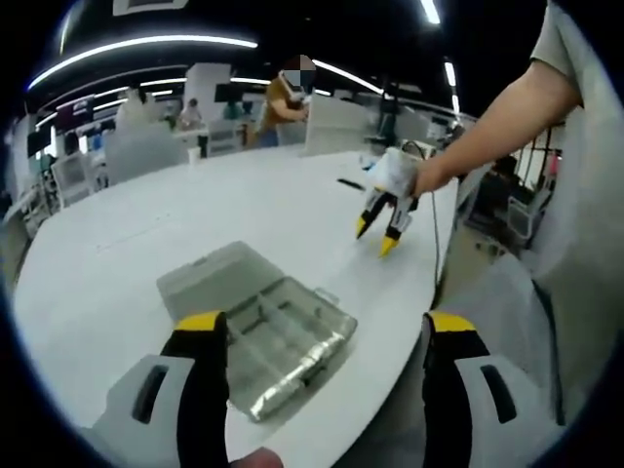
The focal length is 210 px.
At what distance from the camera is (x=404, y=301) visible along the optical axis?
308mm

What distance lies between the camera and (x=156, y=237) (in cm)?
36.3

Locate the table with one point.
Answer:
(117,263)

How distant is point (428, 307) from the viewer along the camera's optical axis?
0.30 m

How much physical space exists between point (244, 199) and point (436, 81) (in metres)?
4.99

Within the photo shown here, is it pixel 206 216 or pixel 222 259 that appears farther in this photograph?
pixel 206 216

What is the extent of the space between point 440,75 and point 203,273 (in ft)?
17.33

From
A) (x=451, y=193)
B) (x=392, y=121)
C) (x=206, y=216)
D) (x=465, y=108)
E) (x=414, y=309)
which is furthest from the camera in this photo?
(x=465, y=108)

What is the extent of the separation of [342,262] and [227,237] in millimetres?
242

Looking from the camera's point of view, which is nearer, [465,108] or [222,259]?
[222,259]

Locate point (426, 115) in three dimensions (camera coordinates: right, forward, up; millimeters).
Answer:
(2388, 3755, 2516)

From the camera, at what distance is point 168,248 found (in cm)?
34.1

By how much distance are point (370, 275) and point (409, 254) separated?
12.6 cm

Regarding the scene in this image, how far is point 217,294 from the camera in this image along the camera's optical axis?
25.4 centimetres

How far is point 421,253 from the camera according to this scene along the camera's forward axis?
435 millimetres

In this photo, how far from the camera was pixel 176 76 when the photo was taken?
94.16 inches

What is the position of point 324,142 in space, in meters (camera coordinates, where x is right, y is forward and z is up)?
(0.020, 1.240, 0.532)

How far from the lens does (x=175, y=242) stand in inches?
14.24
